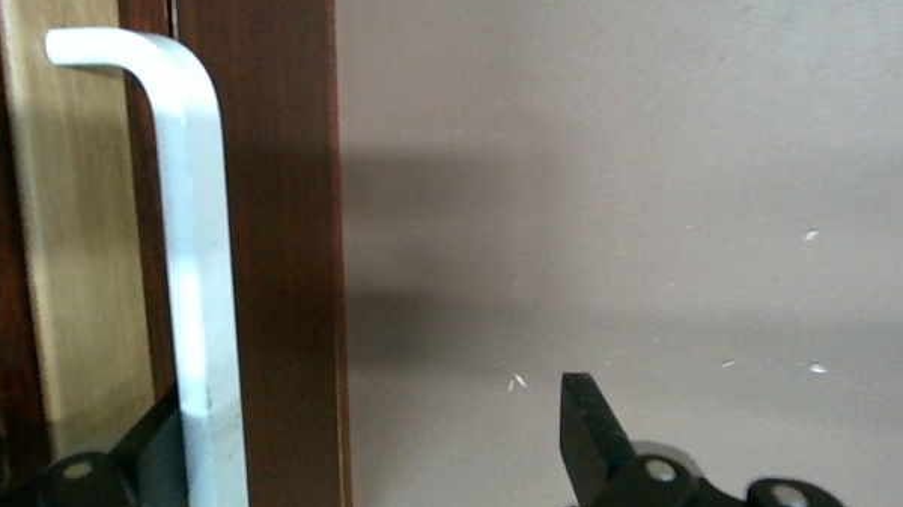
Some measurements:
Laterally, the white U-shaped handle located at (175,80) lies away from the gripper tips by 4.0 cm left.
The scene depth at the white U-shaped handle located at (175,80) is 11.6 cm.
